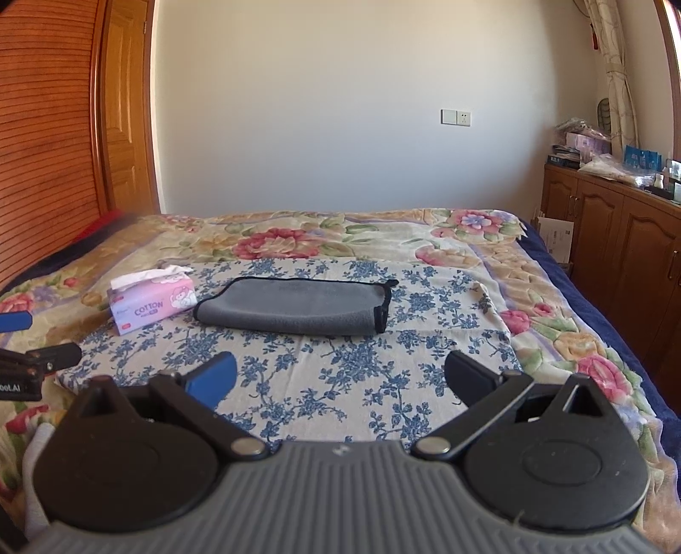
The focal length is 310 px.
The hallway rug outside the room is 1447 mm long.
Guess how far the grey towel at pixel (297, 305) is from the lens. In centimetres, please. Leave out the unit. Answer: 51
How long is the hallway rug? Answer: 1447 mm
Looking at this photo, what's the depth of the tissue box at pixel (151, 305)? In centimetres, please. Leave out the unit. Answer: 45
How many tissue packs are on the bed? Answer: There is one tissue pack on the bed.
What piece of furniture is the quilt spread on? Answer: Bed
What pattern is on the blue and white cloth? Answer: Floral
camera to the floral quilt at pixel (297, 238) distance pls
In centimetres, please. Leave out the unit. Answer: 92
